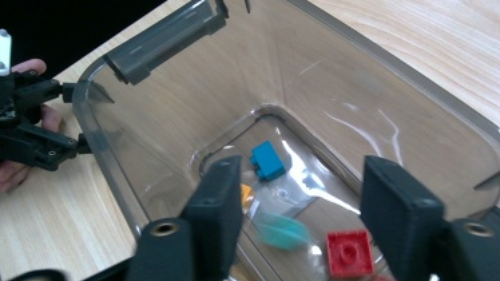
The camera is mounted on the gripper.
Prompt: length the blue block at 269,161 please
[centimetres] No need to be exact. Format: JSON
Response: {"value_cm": 4}

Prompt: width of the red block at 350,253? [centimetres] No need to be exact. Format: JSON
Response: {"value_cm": 3}

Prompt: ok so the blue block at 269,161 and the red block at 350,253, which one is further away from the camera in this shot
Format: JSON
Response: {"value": "blue block"}

